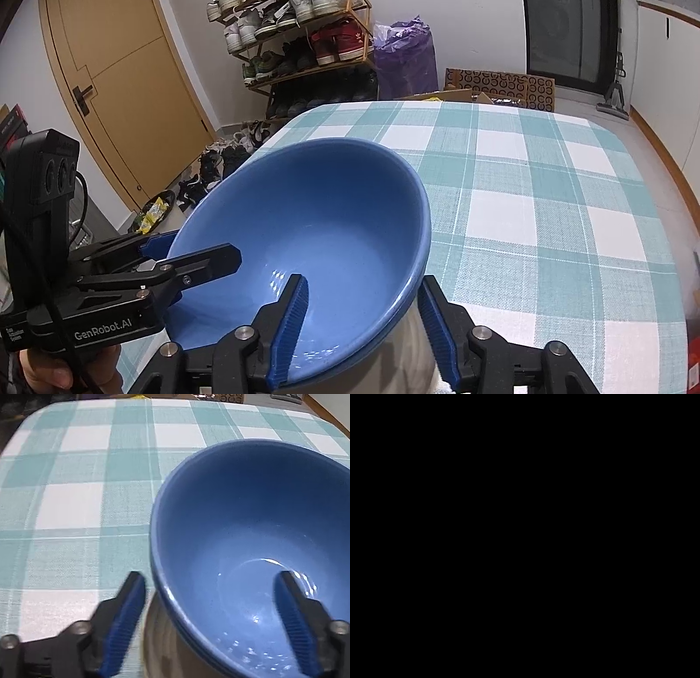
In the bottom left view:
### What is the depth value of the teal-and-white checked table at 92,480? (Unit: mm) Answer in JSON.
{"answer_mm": 317}

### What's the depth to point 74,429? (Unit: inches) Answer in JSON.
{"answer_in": 15.4}

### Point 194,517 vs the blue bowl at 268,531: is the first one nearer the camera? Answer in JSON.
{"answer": true}

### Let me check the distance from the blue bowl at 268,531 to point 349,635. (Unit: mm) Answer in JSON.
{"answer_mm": 140}

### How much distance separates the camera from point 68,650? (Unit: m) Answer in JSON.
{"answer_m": 0.073}

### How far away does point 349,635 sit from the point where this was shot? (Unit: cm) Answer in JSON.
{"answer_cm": 6.6}

